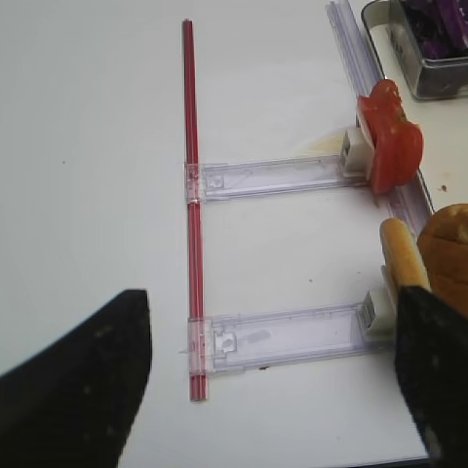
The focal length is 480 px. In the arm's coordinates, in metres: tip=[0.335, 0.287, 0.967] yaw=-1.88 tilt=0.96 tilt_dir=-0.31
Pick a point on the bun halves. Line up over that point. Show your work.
Bun halves: at (464, 264)
Where the gripper would land: (267, 447)
Offset right in the image ≈ 0.117 m
Offset up in the image ≈ 0.088 m
Image right, in the arm's axes = (cos(yaw), sin(yaw)) = (cos(-1.88), sin(-1.88)) = (-0.304, -0.953)
Image up, in the arm's axes = (-sin(yaw), cos(yaw)) = (0.953, -0.304)
Move = offset right · image right + offset up · image up = 0.117 · (-0.304, -0.953) + 0.088 · (0.953, -0.304) = (0.048, -0.138) m
New position = tip + move = (0.335, 0.287) + (0.048, -0.138) = (0.383, 0.149) m
Distance to move = √(0.048² + (-0.138)²) = 0.146 m
Lined up before moving (within 0.02 m)? 0.146 ≥ 0.02, so no
